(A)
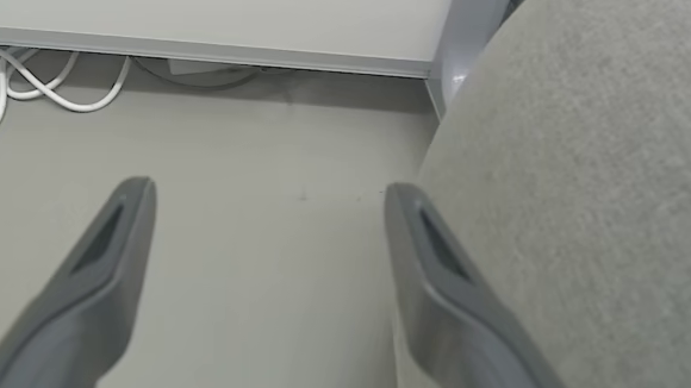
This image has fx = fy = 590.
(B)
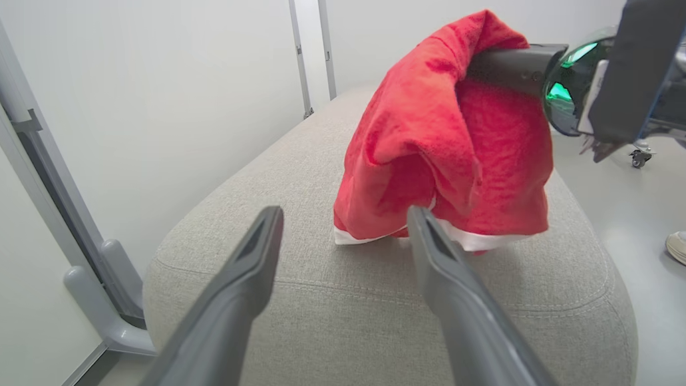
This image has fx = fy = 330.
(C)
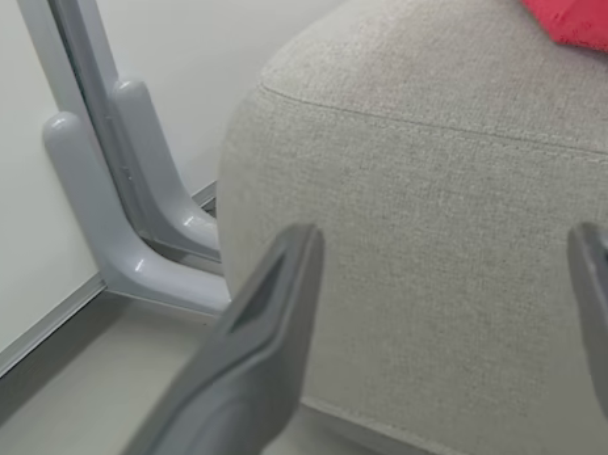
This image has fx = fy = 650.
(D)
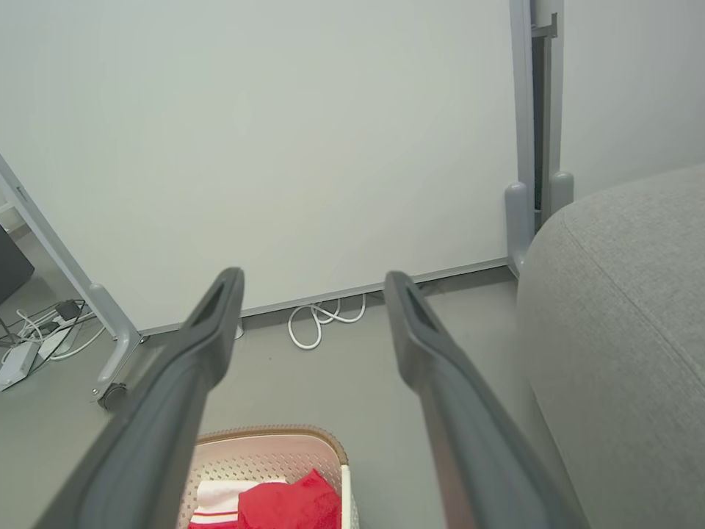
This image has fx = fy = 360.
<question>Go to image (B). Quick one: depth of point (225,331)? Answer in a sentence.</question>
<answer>The photo places point (225,331) at a depth of 6.8 centimeters.</answer>
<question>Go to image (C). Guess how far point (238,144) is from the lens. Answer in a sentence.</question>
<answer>Point (238,144) is at a depth of 40.6 centimeters.</answer>
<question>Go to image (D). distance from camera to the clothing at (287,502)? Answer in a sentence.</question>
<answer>The clothing at (287,502) is at a depth of 43.2 centimeters.</answer>
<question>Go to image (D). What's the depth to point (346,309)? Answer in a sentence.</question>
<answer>Point (346,309) has a depth from the camera of 88.8 centimeters.</answer>
